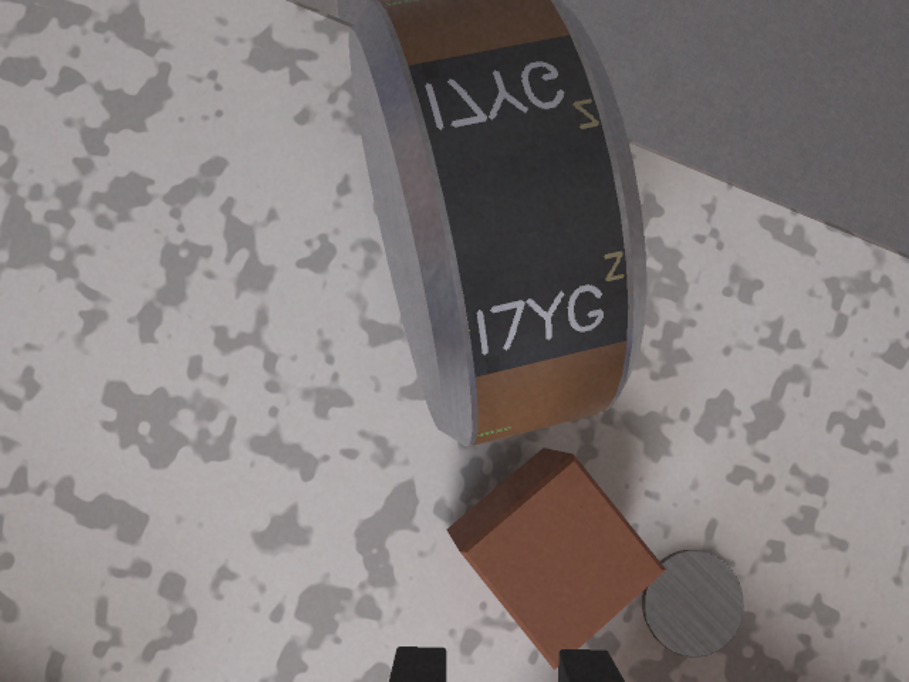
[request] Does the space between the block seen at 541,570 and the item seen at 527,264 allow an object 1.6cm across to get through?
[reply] no
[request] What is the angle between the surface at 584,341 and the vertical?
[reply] 48°
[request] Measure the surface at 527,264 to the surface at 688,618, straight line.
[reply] 12.1cm
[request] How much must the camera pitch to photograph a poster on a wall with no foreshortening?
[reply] 82°
